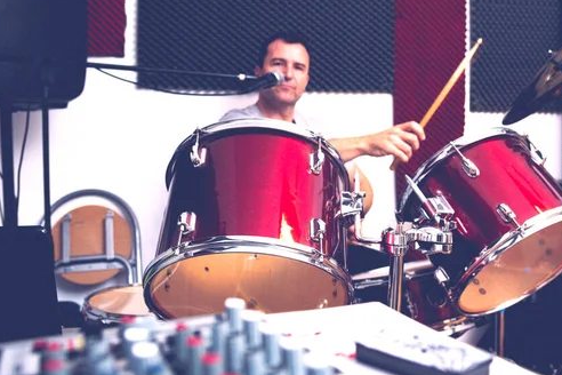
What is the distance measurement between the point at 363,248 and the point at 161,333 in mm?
1841

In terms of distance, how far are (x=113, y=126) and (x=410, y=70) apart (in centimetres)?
165

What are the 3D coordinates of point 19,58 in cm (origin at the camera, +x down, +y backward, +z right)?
(-42, -180, -84)

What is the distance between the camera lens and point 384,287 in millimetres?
1862

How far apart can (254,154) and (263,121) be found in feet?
0.31

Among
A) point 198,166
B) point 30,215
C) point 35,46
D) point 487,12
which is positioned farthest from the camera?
point 487,12

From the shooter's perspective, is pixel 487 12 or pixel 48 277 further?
pixel 487 12

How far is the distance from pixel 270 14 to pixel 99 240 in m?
1.41

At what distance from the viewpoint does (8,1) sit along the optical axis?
1.80 m

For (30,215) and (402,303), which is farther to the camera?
(30,215)

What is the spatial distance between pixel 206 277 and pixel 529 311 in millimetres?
1859

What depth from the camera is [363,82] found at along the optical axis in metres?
3.00

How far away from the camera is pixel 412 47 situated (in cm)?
310

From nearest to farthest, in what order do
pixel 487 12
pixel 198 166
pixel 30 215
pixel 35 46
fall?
pixel 198 166 → pixel 35 46 → pixel 30 215 → pixel 487 12

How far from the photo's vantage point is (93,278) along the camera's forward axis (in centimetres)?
254

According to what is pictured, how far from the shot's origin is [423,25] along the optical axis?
122 inches

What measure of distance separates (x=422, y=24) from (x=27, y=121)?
2.13 meters

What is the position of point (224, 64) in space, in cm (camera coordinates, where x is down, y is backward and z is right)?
(-62, -279, -29)

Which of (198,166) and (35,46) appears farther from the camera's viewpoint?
(35,46)

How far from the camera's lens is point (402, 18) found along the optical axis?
3.08 meters

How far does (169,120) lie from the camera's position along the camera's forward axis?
8.83 feet

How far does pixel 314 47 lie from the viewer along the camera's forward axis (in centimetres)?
292

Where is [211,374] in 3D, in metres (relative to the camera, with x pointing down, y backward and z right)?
(0.15, -0.44, -0.05)
